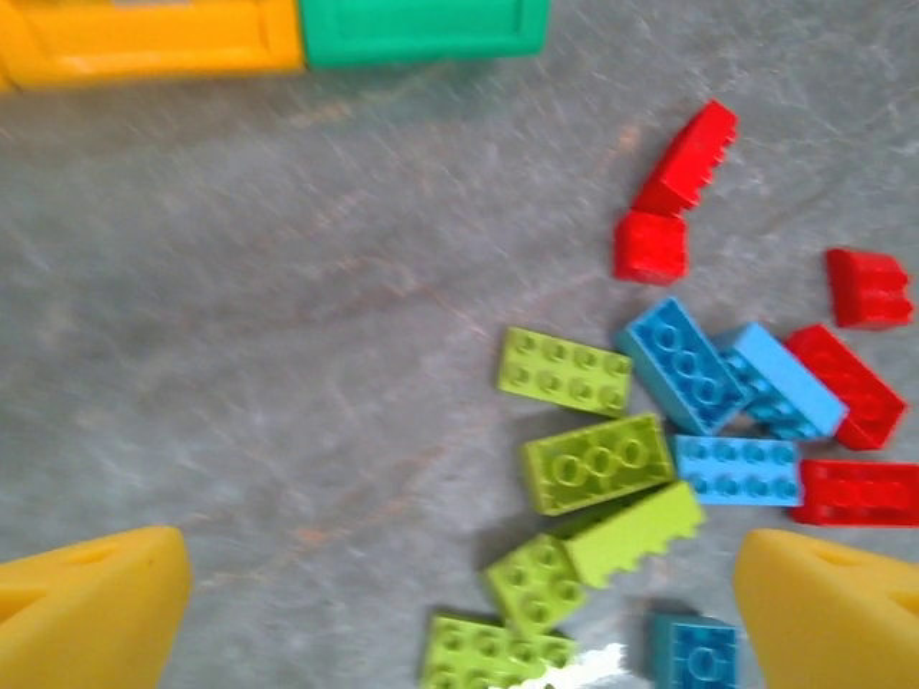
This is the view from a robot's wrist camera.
From which side should air be blown at the small blue lego near column 678, row 365 to move it away from the photo's middle, right or left?
Answer:
left
To come at the small blue lego near column 678, row 365 from its side facing away from the gripper, should you approach it from its right or left, in the camera's view?
Answer:
right
